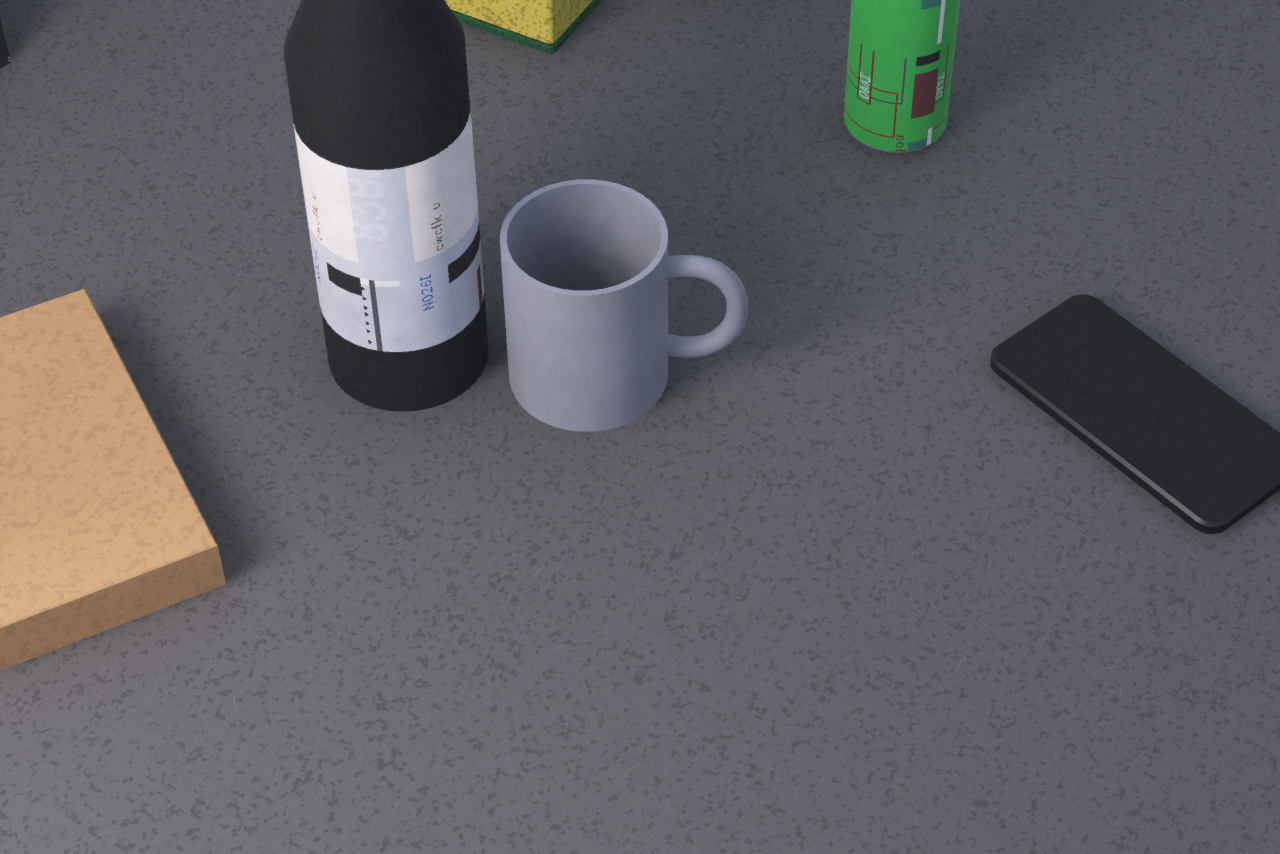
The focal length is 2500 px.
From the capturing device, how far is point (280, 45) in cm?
133.8

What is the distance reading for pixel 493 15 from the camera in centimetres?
133.1

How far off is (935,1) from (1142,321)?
18.3 centimetres

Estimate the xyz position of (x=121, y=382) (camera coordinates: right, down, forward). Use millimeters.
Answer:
(-235, -20, 1134)

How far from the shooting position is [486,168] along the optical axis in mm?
1271

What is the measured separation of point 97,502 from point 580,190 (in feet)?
0.841

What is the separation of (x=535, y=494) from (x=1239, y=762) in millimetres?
327

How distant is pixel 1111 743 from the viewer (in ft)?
3.383

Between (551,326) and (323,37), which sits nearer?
(323,37)

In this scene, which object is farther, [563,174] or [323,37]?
[563,174]

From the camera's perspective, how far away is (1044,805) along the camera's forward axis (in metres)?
1.011

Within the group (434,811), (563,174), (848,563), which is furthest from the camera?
(563,174)

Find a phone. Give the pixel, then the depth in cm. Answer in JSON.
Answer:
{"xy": [1144, 412], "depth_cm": 114.4}

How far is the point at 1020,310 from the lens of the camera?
1.200 meters

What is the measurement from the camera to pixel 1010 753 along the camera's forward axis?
3.374 ft

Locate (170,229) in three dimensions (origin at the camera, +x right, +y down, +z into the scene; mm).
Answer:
(-233, -98, 1242)

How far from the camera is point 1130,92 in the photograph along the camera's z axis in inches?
51.44

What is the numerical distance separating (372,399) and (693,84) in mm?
275
